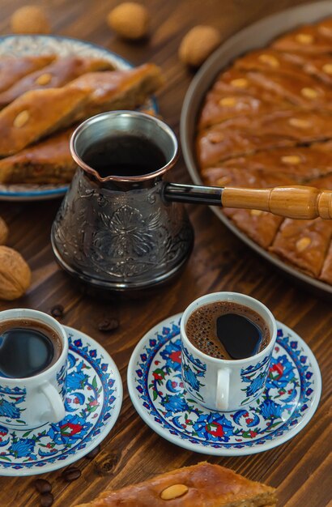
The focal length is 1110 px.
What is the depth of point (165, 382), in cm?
69.5
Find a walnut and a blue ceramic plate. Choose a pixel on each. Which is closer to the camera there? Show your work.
Walnut: pixel (198, 44), depth ≈ 96.5 cm
Blue ceramic plate: pixel (214, 425), depth ≈ 67.2 cm
Compare the depths: 67.2 < 96.5
Closer: blue ceramic plate
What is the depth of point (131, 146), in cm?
74.2
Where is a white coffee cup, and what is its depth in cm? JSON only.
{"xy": [223, 372], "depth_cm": 64.9}
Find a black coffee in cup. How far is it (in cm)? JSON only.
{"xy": [227, 330], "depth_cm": 67.3}
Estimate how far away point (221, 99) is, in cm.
89.7
